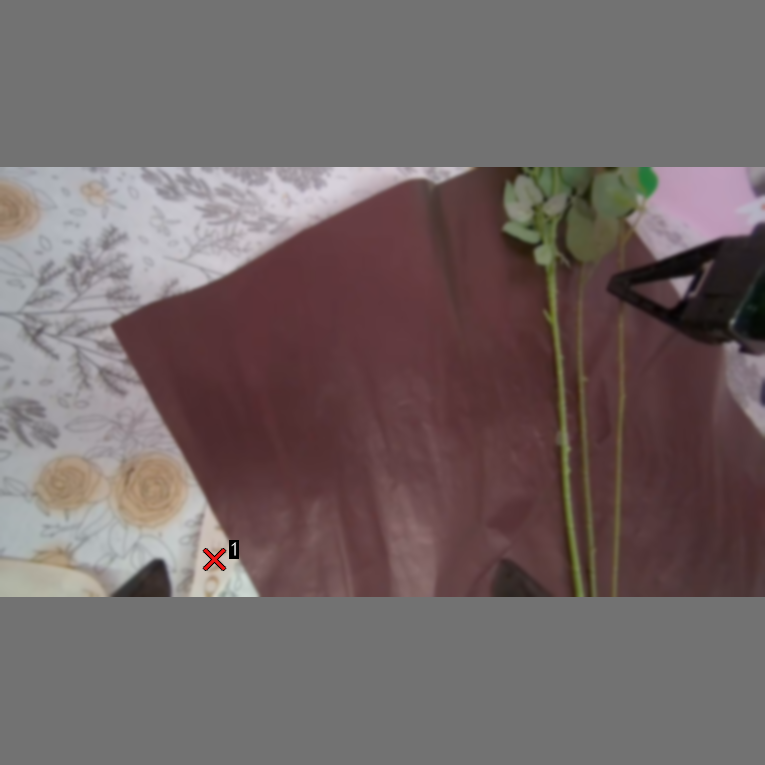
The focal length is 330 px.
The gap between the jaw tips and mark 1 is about 124 millimetres.
